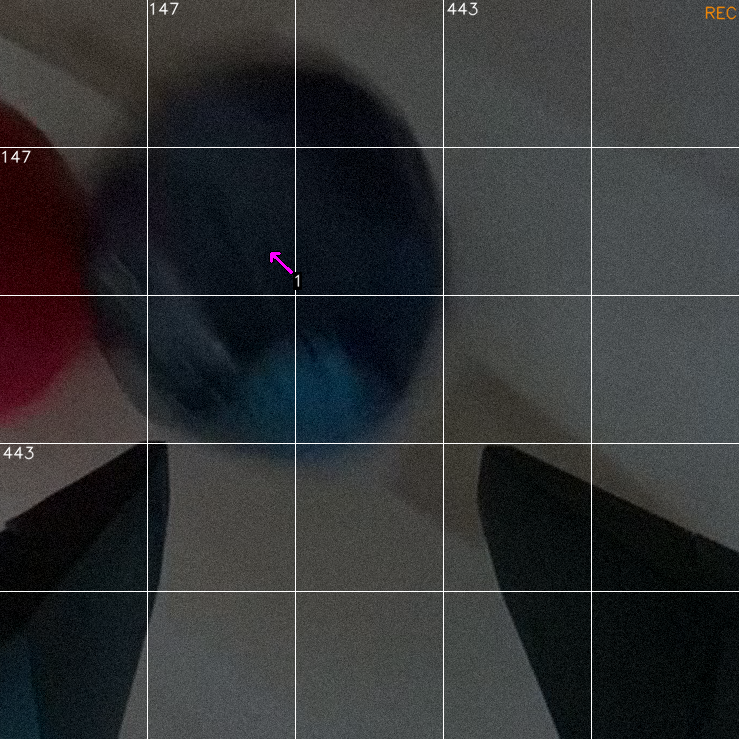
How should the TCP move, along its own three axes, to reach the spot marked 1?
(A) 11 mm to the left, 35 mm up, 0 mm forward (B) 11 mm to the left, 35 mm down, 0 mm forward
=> A
